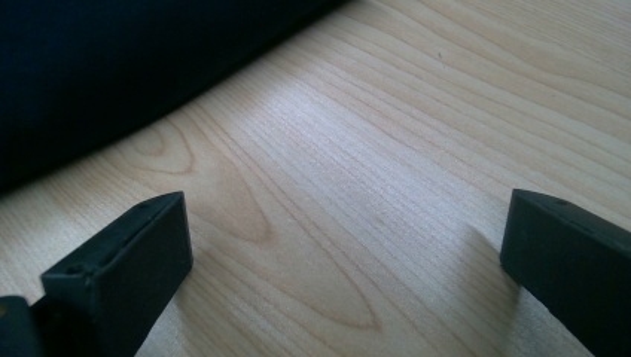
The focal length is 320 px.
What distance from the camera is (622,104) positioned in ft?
0.407

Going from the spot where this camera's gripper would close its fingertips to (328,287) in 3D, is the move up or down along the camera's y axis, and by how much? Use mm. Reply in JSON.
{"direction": "down", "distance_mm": 26}

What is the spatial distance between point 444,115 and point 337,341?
0.087m

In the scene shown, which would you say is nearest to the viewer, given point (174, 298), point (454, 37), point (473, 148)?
point (174, 298)

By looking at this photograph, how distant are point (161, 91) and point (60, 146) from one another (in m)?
0.037

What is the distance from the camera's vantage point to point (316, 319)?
0.091m

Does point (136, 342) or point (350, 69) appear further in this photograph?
point (350, 69)

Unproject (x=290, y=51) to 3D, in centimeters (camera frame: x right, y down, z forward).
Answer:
(-1.0, -5.4, 13.7)

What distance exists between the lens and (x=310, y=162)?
0.113 meters

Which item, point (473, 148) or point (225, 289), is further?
point (473, 148)

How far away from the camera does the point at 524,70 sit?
0.132 m

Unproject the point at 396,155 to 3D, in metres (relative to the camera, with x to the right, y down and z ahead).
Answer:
(0.029, -0.008, 0.114)

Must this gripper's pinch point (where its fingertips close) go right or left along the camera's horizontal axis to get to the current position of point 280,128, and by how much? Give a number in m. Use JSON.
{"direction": "left", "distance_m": 0.021}

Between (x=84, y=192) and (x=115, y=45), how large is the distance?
0.049m

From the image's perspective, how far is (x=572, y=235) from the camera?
0.064 meters

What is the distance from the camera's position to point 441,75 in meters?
0.131

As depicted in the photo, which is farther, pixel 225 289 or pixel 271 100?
pixel 271 100

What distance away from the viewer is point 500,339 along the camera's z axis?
89 mm

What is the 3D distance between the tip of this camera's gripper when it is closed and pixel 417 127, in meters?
0.039

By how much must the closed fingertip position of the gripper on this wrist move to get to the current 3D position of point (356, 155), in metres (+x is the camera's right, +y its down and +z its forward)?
(0.006, -0.015, 0.002)

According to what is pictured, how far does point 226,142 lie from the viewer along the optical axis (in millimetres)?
116

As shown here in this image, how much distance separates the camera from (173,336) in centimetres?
8.8

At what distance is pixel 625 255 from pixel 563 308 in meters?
0.019

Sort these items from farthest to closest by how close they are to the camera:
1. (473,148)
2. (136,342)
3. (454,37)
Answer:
(454,37) → (473,148) → (136,342)

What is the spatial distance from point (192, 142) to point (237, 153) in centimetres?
1.7

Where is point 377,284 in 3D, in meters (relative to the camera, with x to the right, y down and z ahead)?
(0.018, 0.031, 0.095)

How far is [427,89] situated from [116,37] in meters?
0.110
